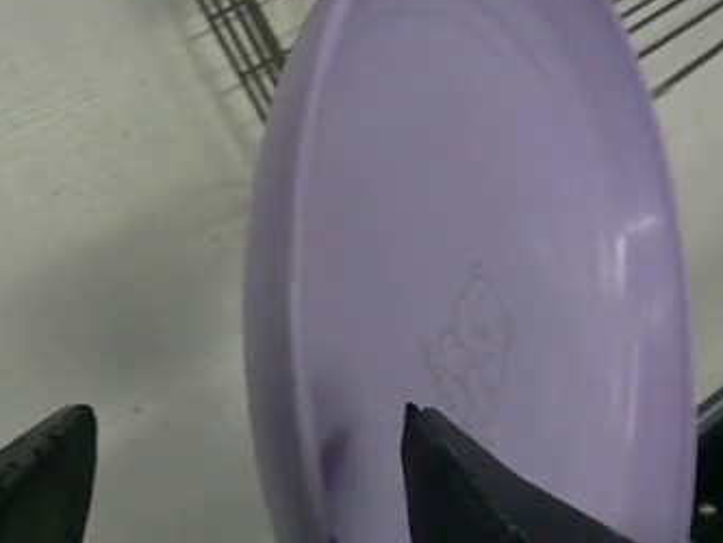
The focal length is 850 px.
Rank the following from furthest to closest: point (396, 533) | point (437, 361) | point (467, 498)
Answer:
point (437, 361), point (396, 533), point (467, 498)

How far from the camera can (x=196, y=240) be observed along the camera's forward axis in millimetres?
422

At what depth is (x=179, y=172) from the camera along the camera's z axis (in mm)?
418

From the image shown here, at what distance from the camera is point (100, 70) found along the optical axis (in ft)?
1.317

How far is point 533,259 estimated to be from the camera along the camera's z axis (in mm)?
231

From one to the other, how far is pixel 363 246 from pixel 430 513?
2.71 inches

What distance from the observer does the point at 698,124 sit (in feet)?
1.885

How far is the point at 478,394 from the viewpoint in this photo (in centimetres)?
21.1

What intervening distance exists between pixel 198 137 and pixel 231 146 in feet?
0.057

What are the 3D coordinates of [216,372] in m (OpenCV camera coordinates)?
(-0.074, 0.052, 0.425)

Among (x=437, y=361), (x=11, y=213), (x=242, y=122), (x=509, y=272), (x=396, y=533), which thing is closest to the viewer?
(x=396, y=533)

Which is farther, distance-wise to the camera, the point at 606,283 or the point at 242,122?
the point at 242,122

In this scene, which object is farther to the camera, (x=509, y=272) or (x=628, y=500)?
(x=628, y=500)

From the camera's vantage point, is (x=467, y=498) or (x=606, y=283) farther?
(x=606, y=283)

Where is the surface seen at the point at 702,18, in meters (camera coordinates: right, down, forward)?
(0.219, -0.163, 0.577)

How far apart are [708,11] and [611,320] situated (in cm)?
40.2

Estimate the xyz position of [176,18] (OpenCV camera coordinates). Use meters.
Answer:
(-0.092, -0.124, 0.418)

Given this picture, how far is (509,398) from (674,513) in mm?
72

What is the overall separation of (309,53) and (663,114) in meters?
0.466

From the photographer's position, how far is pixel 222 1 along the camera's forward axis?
42.9cm

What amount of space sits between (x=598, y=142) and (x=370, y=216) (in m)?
0.095

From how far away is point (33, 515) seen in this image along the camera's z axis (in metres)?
0.107

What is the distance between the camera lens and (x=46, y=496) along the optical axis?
11.2 centimetres
